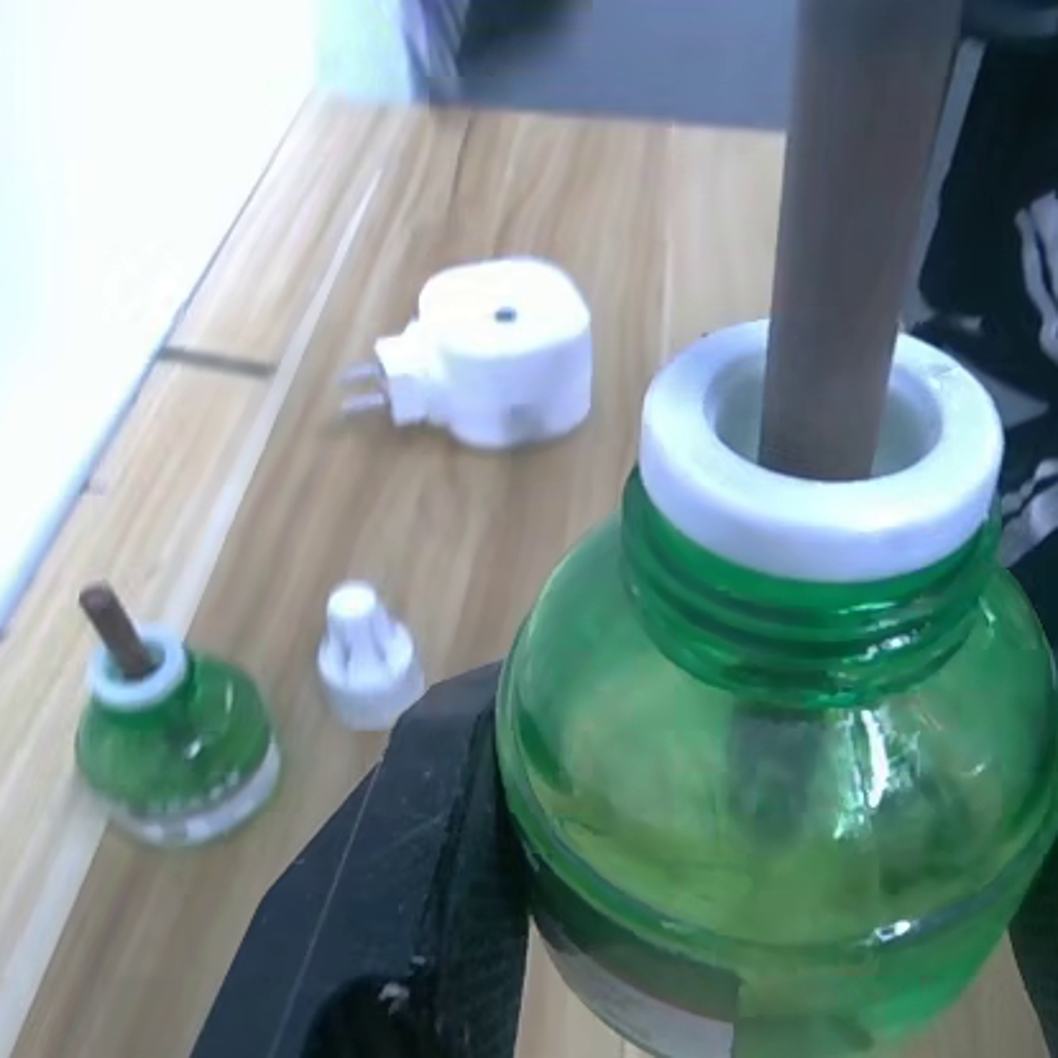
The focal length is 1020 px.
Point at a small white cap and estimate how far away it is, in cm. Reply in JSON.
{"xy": [369, 655], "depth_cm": 25.6}
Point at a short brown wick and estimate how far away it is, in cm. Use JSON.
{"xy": [113, 629], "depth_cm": 20.7}
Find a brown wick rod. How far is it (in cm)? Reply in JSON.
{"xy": [862, 200], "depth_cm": 5.5}
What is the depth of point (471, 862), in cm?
6.6
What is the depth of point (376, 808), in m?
0.068
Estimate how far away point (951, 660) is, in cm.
6.8
